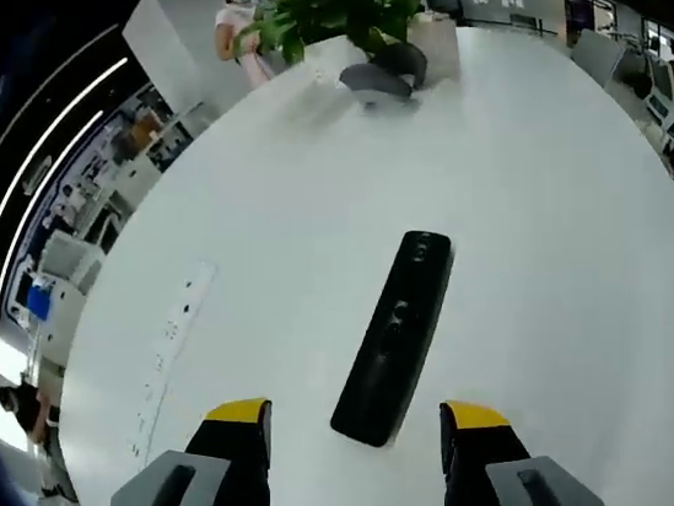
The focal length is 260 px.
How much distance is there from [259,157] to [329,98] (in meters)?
0.202

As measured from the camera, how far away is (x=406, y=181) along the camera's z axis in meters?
0.251

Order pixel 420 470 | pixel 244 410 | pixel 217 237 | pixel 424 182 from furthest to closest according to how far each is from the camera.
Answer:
pixel 217 237
pixel 424 182
pixel 420 470
pixel 244 410

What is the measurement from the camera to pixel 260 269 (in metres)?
0.252

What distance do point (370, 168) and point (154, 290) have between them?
350mm

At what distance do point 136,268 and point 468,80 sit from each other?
716mm

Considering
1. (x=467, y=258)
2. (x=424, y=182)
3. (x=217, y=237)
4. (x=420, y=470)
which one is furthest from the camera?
(x=217, y=237)

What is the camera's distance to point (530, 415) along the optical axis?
10.3 centimetres

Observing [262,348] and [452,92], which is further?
[452,92]

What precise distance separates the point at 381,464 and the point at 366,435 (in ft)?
0.085

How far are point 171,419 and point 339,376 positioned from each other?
20.2cm

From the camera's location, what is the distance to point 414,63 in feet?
1.152

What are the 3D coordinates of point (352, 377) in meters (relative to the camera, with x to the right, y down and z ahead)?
(0.009, 0.080, 0.153)

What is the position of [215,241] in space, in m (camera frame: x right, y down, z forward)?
(-0.159, -0.017, 0.314)

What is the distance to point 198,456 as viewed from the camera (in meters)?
0.054

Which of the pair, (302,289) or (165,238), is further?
(165,238)

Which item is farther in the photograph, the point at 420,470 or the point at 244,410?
the point at 420,470

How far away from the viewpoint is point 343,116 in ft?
1.291

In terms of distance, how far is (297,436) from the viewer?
0.151 meters

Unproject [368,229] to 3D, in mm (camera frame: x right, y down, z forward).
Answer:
(28, -22, 232)

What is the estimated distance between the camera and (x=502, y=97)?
30.0 cm

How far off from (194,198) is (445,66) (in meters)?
0.534

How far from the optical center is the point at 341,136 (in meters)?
0.349
